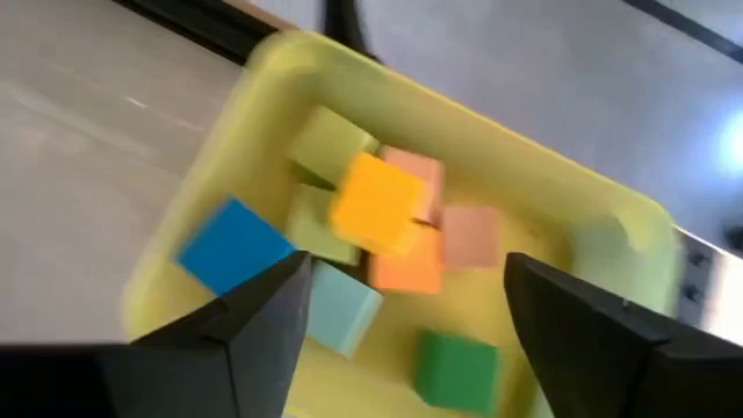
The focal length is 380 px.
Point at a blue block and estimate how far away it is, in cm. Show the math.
Position in the image: (238, 245)
Opposite edges: (206, 286), (262, 222)
Size in the image = sqrt((262 - 206)**2 + (286 - 222)**2) = 85 px
Real size ~ 2.8 cm
Depth = focal length * real size / size in the image = 380 * 2.8 / 85 = 12.5 cm
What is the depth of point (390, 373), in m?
0.187
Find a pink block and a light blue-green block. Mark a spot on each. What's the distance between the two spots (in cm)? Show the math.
Pink block: pixel (468, 221), depth ~ 17.4 cm
Light blue-green block: pixel (344, 302), depth ~ 15.8 cm
Difference in the image plane ~ 6.5 cm
Depth difference = 17.4 - 15.8 = 1.6 cm
Total distance = sqrt(difference in the image plane**2 + depth difference**2) = sqrt(6.5**2 + 1.6**2) = 6.7 cm
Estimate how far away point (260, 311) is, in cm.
7.0
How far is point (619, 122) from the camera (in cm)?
127.2
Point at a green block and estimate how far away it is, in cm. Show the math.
Position in the image: (457, 360)
Opposite edges: (418, 366), (495, 379)
Size in the image = sqrt((495 - 418)**2 + (379 - 366)**2) = 78 px
Real size ~ 3.5 cm
Depth = focal length * real size / size in the image = 380 * 3.5 / 78 = 17.1 cm
